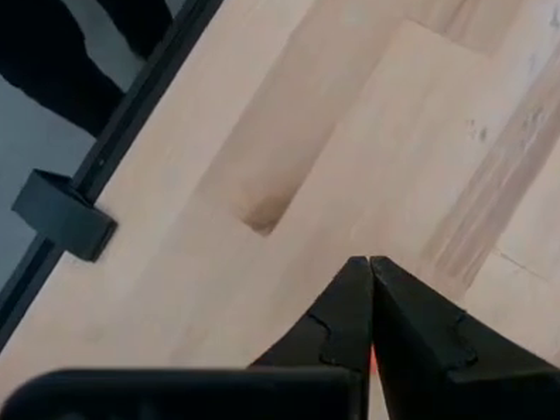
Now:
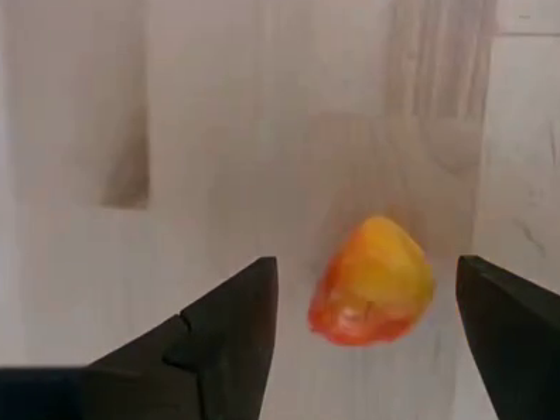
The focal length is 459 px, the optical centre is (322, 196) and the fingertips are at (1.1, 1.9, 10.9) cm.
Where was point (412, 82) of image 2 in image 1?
[443, 249]
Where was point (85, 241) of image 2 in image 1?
[219, 235]
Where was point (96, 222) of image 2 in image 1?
[232, 228]
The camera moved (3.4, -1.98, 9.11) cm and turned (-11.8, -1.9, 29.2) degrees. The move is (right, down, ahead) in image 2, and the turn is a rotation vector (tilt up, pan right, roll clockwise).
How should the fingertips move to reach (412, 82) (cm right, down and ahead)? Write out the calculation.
Same point in image 1: (443, 249)
Lens distortion: small
Without the rotation = (443, 249) rotated by (11.8, 1.9, -29.2) degrees = (447, 87)
Disparity in x = 447 - 412 = 35 px
Pixels from centre = 447 - 322 = 125 px
Depth = (focal length * move right - pixels from centre * move ahead) / disparity = (459 * 3.4 - 125 * 9.11) / 35 = (1560.6 - 1138.75) / 35 = 421.85 / 35 = 12.1 cm
Right of the camera = (x - centre x) * depth / focal length = (412 - 322) * 12.1 / 459 = 2.4 cm
Down from the camera = (y - centre y) * depth / focal length = (82 - 196) * 12.1 / 459 = -3.0 cm
From the fingertips = (right, down, depth) - fingertips = (2.4, -3.0, 12.1) - (1.1, 1.9, 10.9) = (1.3, -4.9, 1.2) cm
Is that point where the fingertips would close? no
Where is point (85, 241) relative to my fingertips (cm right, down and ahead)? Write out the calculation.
Same point in image 1: (219, 235)
Lens distortion: small
Without the rotation = (219, 235) rotated by (11.8, 1.9, -29.2) degrees = (243, 185)
Disparity in x = 243 - 85 = 158 px
Pixels from centre = 243 - 322 = -79 px
Depth = (focal length * move right - pixels from centre * move ahead) / disparity = (459 * 3.4 - (-79) * 9.11) / 158 = (1560.6 - (-719.69)) / 158 = 2280.29 / 158 = 14.4 cm
Right of the camera = (x - centre x) * depth / focal length = (85 - 322) * 14.4 / 459 = -7.4 cm
Down from the camera = (y - centre y) * depth / focal length = (241 - 196) * 14.4 / 459 = 1.4 cm
From the fingertips = (right, down, depth) - fingertips = (-7.4, 1.4, 14.4) - (1.1, 1.9, 10.9) = (-8.5, -0.5, 3.5) cm
Is that point where the fingertips would close? no
